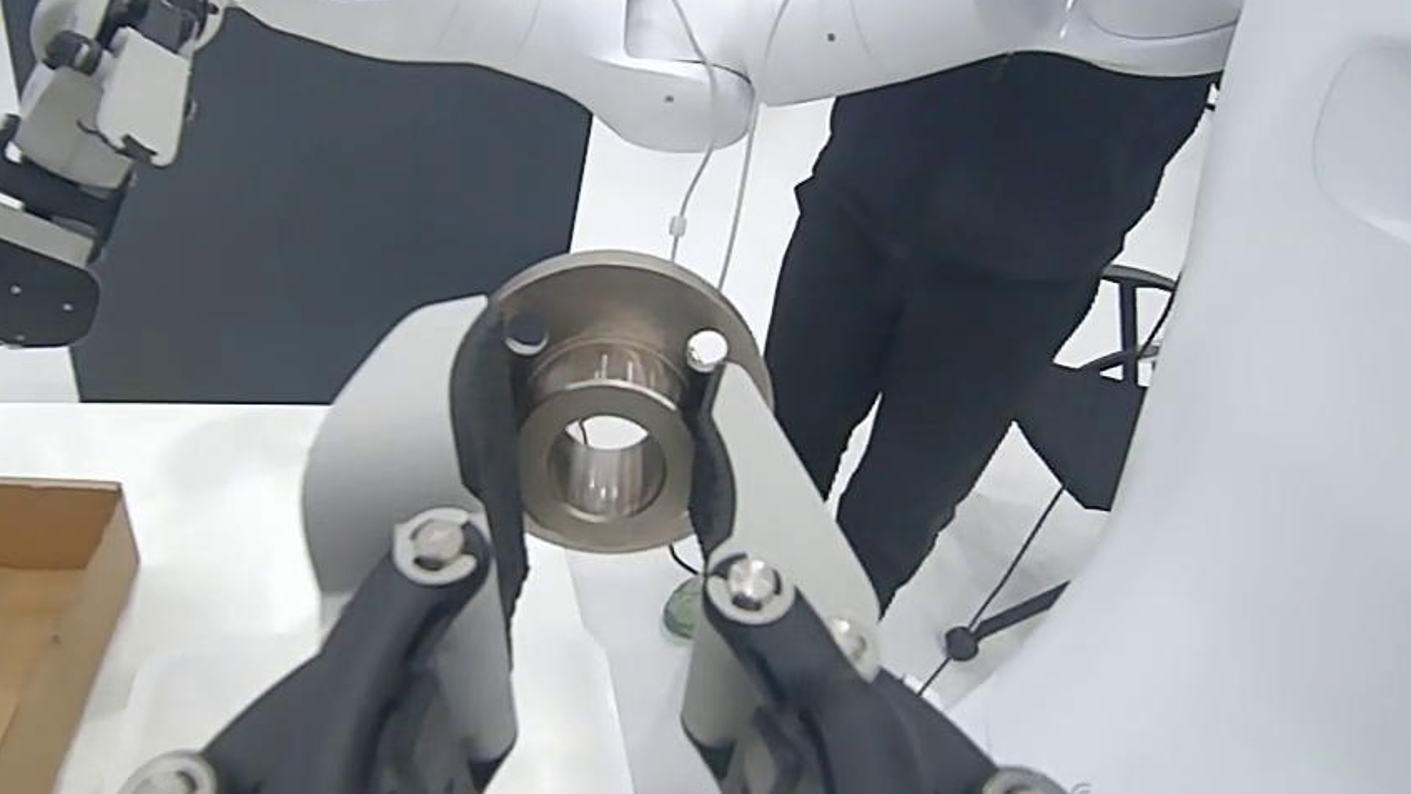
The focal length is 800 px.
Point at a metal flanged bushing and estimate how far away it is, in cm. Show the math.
Pixel: (601, 380)
Opposite edges: (618, 251), (660, 546)
Apparent span = √((660 − 618)² + (546 − 251)²) = 298 px
Real span ≈ 5.1 cm
Distance from the camera = focal length × real span ÷ apparent span = 800 × 5.1 ÷ 298 = 13.7 cm
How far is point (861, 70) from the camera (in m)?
0.44
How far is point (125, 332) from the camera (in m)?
1.18
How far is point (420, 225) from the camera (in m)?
1.17
